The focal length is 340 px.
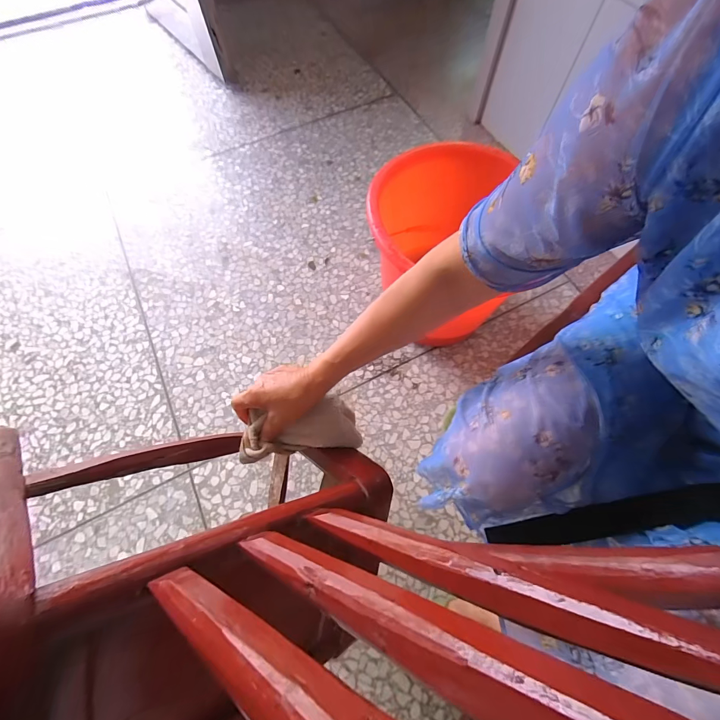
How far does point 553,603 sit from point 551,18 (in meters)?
1.632

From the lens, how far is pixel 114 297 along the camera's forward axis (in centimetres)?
92.5

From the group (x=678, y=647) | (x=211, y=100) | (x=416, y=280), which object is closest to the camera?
(x=678, y=647)

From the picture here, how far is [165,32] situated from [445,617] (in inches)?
86.32

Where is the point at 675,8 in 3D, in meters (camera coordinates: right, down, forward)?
(0.125, -0.139, 0.135)

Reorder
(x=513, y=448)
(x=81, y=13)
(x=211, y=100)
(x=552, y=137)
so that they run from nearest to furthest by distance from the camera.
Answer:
(x=552, y=137) → (x=513, y=448) → (x=211, y=100) → (x=81, y=13)

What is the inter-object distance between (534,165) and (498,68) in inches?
49.11

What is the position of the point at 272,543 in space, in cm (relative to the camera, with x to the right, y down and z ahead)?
(-7.0, 14.7, 27.3)

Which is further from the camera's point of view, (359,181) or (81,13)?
(81,13)

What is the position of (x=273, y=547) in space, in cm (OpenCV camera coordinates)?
(-6.8, 14.7, 26.7)

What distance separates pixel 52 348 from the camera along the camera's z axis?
2.816 ft

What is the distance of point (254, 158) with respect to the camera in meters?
1.149

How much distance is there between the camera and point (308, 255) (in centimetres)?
97.4

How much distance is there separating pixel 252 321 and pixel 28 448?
559mm

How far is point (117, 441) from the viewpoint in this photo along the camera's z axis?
75.6 cm

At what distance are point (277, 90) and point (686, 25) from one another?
4.973 feet

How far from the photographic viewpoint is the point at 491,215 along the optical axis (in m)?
0.268

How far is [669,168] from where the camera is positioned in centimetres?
15.6

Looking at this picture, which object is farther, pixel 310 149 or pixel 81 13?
pixel 81 13

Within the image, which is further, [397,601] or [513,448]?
[513,448]

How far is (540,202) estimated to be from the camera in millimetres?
223

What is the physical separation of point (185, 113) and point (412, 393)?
1277 mm

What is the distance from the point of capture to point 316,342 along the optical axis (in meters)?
0.846
